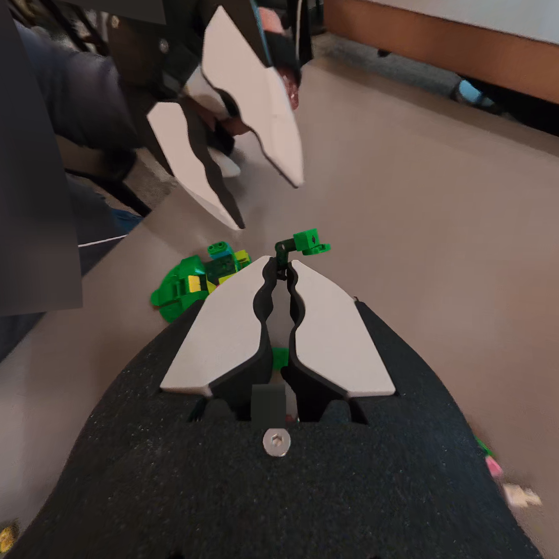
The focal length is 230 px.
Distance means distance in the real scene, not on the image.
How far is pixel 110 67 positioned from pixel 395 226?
0.343 meters

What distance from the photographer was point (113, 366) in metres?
0.216

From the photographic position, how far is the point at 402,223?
198 mm

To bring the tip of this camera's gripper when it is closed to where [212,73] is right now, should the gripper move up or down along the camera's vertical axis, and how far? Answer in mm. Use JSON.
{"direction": "up", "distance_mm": 101}

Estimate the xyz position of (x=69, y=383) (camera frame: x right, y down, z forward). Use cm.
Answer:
(-19.7, 9.8, 22.0)

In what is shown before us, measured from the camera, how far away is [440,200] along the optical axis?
196 mm

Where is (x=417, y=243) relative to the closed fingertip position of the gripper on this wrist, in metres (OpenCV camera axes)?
(0.111, -0.019, 0.046)

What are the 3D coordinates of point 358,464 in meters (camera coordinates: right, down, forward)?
(0.016, 0.036, 0.046)

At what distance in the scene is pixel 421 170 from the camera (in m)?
0.207

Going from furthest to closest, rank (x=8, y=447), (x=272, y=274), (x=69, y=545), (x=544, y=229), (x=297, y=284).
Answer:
(x=8, y=447), (x=544, y=229), (x=272, y=274), (x=297, y=284), (x=69, y=545)

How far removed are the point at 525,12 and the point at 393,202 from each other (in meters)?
0.156

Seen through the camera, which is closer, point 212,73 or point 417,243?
point 212,73

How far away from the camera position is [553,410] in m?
0.141

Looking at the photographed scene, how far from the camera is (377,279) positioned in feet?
0.616

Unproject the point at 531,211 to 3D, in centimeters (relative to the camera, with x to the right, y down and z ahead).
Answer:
(19.0, -5.1, 17.7)

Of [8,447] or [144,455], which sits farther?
[8,447]

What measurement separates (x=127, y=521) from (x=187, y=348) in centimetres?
4.0

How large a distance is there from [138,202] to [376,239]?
0.614m

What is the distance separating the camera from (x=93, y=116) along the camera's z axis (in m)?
0.280

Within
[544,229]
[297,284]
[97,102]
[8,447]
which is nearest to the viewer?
[297,284]

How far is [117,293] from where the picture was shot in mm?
241

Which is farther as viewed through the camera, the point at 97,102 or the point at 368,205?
the point at 97,102

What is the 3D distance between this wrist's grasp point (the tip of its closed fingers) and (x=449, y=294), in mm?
130

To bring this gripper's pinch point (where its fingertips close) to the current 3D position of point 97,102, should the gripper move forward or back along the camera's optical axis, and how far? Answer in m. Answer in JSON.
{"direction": "forward", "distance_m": 0.125}

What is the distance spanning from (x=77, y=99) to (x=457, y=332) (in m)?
0.449

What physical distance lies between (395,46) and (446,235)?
0.637ft

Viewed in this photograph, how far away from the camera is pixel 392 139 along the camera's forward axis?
0.224 meters
